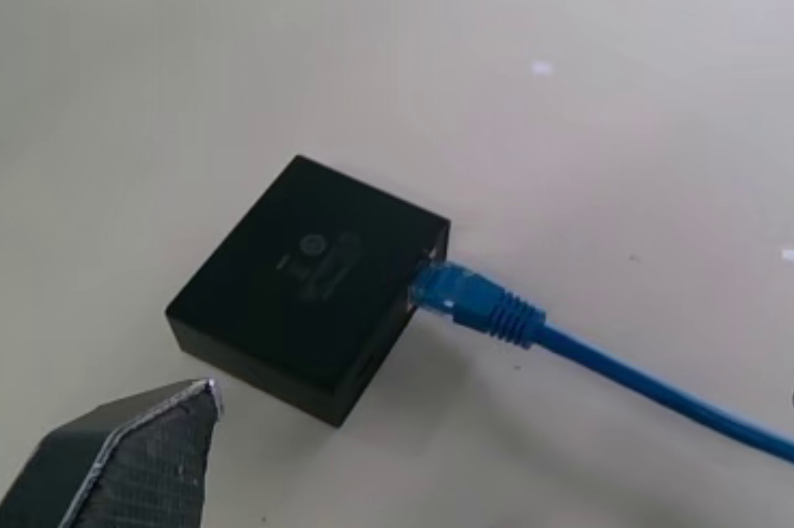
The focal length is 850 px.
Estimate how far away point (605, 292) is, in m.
0.21
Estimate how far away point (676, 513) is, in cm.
17.8
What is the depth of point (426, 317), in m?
0.20
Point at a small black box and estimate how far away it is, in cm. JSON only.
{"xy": [298, 309], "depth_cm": 18.2}
